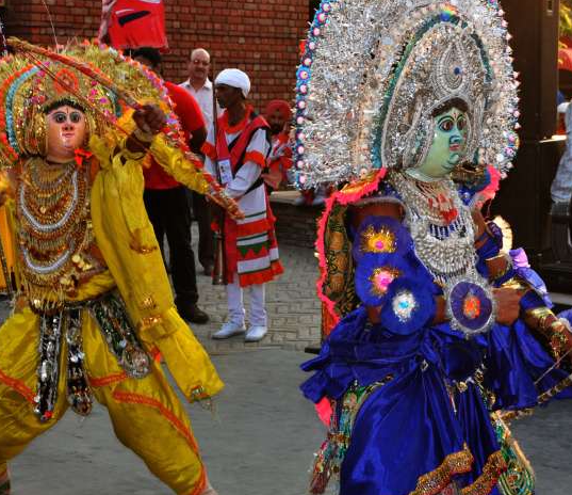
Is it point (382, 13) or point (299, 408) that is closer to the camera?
point (382, 13)

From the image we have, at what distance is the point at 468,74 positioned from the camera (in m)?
4.34

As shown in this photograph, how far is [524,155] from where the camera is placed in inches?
359

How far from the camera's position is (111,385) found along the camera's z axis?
522cm

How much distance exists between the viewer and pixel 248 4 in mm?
17613

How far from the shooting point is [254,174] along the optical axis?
9.38 metres

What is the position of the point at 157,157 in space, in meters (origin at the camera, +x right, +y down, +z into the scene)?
(-0.51, -0.35, 5.18)

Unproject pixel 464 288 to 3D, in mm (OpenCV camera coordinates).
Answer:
(571, 131, 4240)

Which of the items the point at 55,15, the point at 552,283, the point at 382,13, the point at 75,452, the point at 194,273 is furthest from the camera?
the point at 55,15

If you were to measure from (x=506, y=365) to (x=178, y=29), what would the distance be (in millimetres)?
12896

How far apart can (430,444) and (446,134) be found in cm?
99

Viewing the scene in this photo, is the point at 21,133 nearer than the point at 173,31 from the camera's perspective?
Yes

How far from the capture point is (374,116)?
13.7ft

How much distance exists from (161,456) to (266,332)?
4.61 m

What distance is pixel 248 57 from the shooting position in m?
17.7

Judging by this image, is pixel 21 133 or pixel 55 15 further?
pixel 55 15

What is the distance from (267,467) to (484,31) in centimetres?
272

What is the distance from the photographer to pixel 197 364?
5.14 metres

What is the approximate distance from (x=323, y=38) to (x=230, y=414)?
361 cm

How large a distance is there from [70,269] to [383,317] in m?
1.63

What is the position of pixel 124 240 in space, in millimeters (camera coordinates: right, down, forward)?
(-628, -27, 5120)

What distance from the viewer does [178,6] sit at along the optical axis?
661 inches

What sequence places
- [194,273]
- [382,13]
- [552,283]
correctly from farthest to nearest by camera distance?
[194,273]
[552,283]
[382,13]
